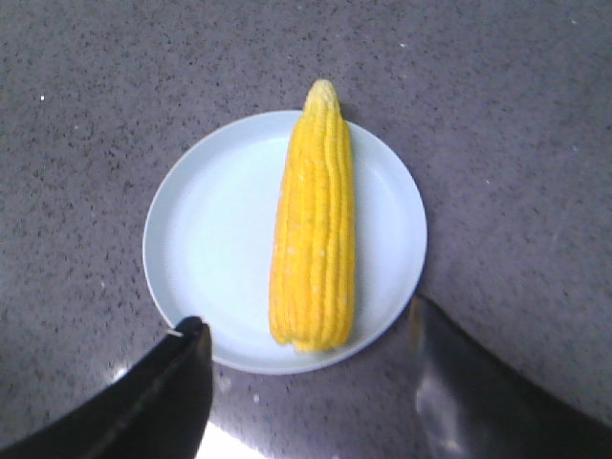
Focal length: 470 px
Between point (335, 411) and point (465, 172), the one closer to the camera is point (335, 411).
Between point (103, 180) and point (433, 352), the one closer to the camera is point (433, 352).
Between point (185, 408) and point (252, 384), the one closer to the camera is point (185, 408).
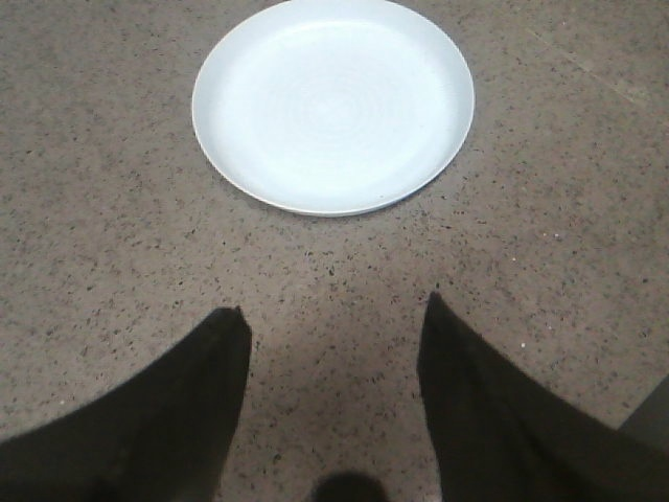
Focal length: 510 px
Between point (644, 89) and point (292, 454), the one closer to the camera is point (292, 454).
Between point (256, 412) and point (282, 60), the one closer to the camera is point (256, 412).
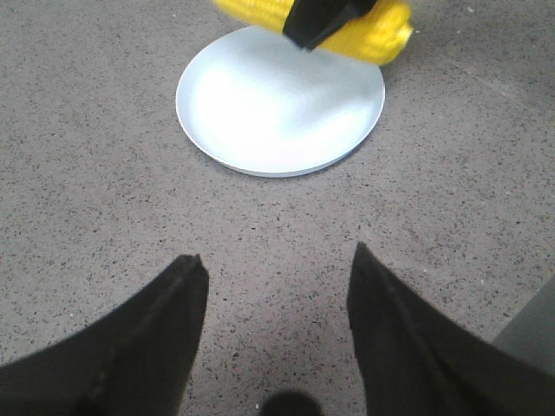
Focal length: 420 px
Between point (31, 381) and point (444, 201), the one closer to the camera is point (31, 381).
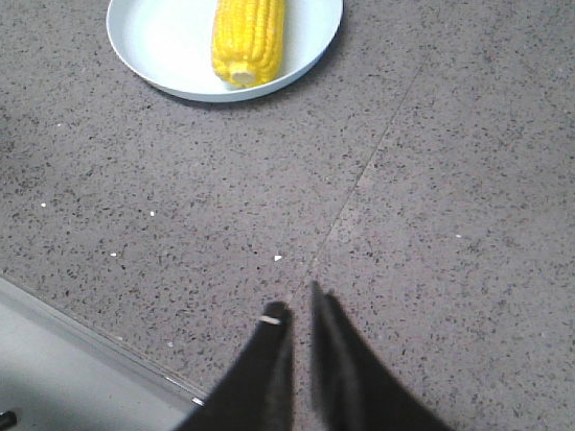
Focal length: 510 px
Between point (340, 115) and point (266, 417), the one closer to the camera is point (266, 417).
